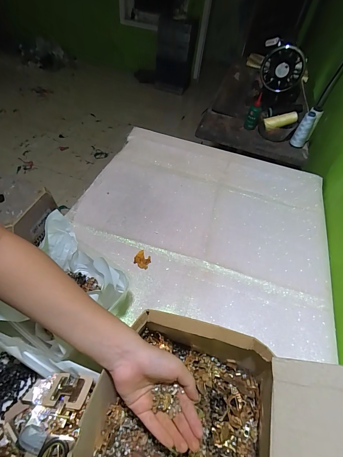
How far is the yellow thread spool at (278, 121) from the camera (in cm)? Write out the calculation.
Endpoints: (264, 125), (298, 117)
Actual size ≈ 12.0 cm
Size in the image = sqrt((298 - 264)^2 + (125 - 117)^2) = 35 px
Focal length ≈ 250 px
Distance = focal length * actual size / size in the image = 250 * 12.0 / 35 = 85.7 cm
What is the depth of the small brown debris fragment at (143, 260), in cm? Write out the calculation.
Endpoints: (134, 256), (148, 267)
Actual size ≈ 3.7 cm
Size in the image = sqrt((148 - 134)^2 + (267 - 256)^2) = 18 px
Distance = focal length * actual size / size in the image = 250 * 3.7 / 18 = 51.4 cm
